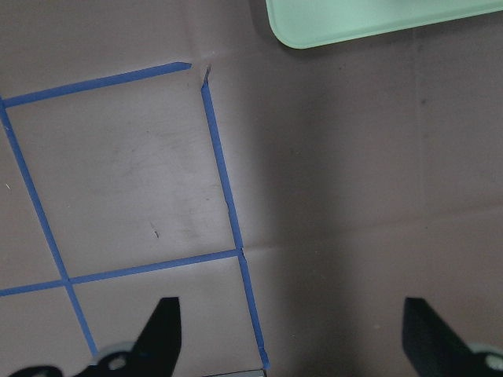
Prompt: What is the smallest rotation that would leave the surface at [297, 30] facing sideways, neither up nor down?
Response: 89°

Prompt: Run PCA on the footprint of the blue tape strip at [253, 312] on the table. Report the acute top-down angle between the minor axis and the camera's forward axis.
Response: 79°

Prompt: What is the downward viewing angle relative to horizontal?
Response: 73°

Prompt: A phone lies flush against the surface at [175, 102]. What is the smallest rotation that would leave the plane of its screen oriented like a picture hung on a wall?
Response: 90°

